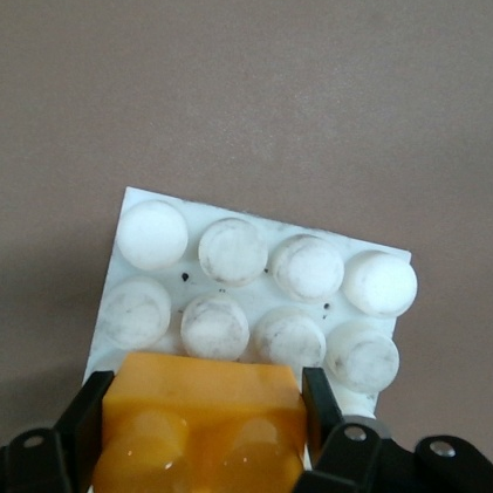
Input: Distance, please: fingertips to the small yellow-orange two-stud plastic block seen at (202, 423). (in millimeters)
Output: 28
